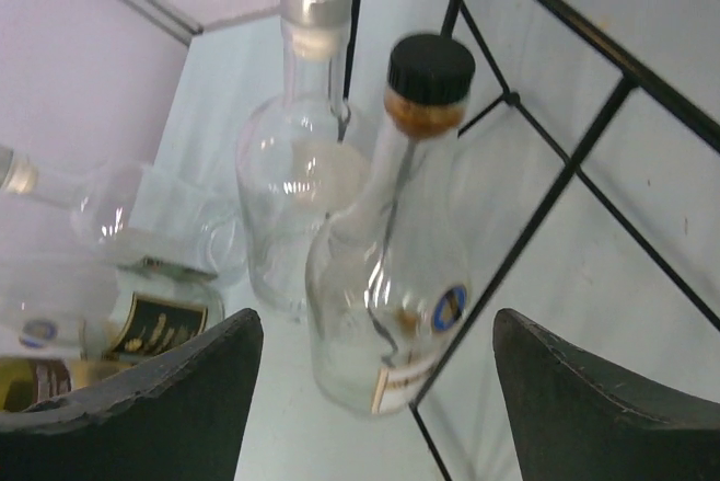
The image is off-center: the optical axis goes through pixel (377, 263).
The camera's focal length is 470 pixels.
What is the 3D position of the wine bottle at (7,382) relative to the camera, given as x, y, z in mm with axes x right, y up, z backward?
(-264, -85, -332)
